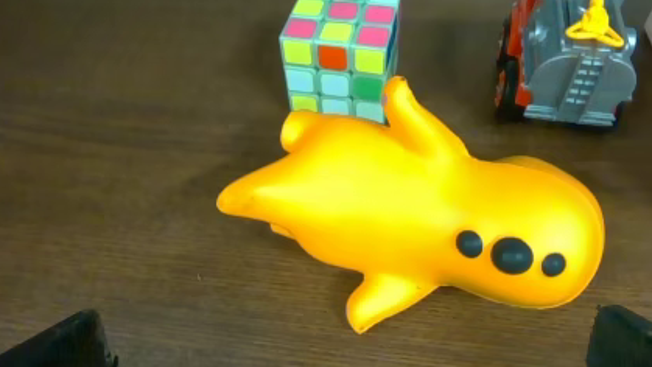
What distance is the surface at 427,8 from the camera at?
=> The surface at 427,8 is at a depth of 35.4 cm.
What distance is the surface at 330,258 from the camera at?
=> The surface at 330,258 is at a depth of 21.5 cm.
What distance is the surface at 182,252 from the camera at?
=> The surface at 182,252 is at a depth of 24.6 cm.
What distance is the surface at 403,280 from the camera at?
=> The surface at 403,280 is at a depth of 20.6 cm.
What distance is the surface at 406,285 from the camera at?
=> The surface at 406,285 is at a depth of 20.7 cm.
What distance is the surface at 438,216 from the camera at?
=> The surface at 438,216 is at a depth of 18.4 cm.
